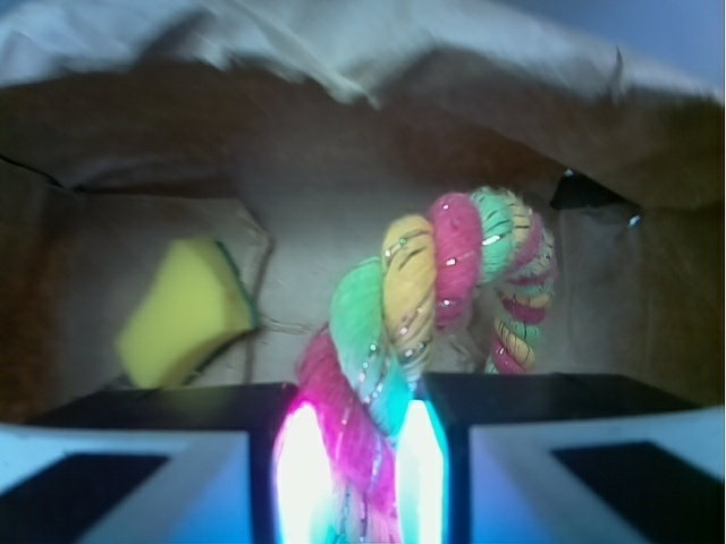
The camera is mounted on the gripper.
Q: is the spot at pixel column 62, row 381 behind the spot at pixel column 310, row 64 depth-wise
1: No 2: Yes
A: 2
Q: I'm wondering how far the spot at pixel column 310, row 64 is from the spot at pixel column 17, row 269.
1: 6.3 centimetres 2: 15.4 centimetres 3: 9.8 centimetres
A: 2
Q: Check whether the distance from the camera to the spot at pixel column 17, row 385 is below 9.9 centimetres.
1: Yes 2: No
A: 2
